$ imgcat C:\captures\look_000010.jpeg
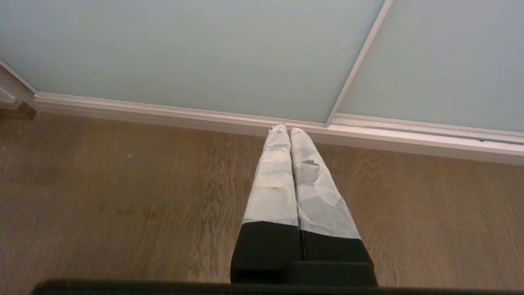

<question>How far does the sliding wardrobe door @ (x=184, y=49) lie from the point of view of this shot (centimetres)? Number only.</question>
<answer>53.0</answer>
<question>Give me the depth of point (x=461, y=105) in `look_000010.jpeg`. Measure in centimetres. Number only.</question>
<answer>63.3</answer>
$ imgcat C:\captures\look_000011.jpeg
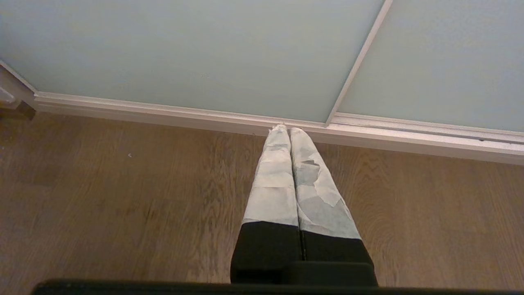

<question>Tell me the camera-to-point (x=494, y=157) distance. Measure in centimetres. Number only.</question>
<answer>79.7</answer>
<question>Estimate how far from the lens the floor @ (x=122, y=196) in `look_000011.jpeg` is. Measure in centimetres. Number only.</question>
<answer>69.5</answer>
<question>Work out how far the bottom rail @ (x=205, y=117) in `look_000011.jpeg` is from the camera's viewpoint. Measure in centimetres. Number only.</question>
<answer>74.6</answer>
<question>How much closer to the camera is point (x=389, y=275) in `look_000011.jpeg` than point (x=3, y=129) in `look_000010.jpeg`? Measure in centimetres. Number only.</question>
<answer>10.4</answer>
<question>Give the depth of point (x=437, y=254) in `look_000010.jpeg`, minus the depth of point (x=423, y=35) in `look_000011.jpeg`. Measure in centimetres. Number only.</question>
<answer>23.0</answer>
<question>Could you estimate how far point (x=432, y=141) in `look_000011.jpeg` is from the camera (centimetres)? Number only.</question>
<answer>75.0</answer>
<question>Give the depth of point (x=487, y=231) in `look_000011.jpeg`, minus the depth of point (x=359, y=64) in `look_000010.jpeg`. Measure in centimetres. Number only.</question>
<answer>20.8</answer>
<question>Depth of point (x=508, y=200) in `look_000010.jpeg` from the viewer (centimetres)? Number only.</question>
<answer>76.3</answer>
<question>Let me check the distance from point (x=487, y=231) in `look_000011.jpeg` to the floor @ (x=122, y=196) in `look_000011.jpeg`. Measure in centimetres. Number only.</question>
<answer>100.0</answer>
